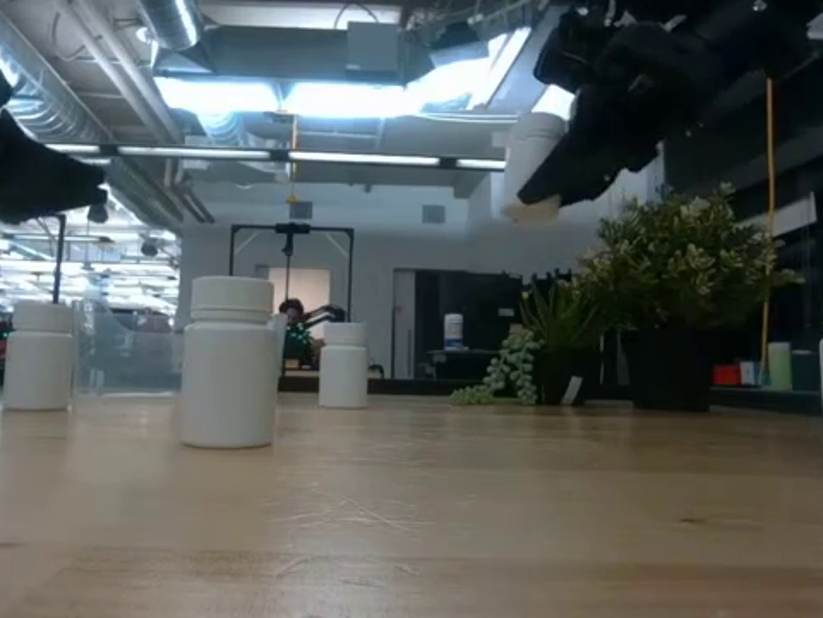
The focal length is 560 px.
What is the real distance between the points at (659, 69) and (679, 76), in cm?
1.1
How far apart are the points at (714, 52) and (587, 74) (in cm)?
7.7
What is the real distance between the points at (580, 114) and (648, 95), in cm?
4.1
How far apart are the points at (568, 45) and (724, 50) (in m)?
0.098
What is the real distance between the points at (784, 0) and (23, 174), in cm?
55.2
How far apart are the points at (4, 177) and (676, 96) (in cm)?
43.9
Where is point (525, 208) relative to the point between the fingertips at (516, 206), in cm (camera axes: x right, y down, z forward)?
1.1, -0.2, 1.5
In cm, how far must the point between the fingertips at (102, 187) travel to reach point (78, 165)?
3.7
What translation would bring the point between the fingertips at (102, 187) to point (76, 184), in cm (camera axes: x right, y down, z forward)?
-0.4, 0.5, -3.7
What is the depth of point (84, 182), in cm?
43.8
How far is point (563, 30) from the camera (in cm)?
38.9
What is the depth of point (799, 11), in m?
0.387
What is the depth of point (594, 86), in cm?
41.6
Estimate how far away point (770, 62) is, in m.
0.397
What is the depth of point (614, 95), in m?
0.367
